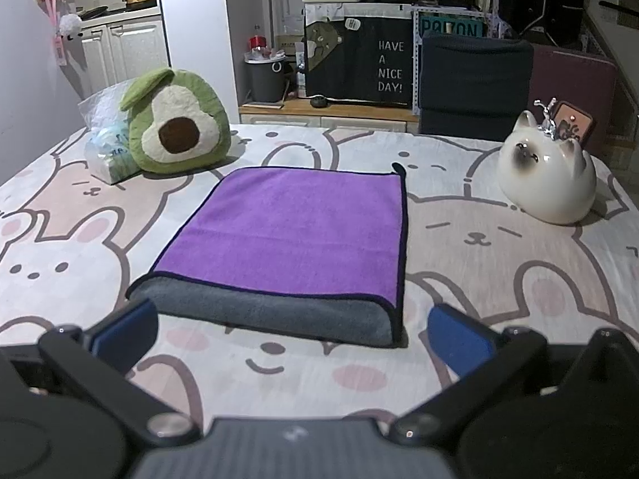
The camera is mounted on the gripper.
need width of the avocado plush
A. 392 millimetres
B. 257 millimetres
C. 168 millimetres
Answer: C.
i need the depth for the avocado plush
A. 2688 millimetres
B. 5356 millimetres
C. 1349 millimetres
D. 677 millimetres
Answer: D.
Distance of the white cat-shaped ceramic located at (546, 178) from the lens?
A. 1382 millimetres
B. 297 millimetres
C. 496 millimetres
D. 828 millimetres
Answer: C.
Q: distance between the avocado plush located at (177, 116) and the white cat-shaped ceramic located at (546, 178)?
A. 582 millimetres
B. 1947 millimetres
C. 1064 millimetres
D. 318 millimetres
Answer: A.
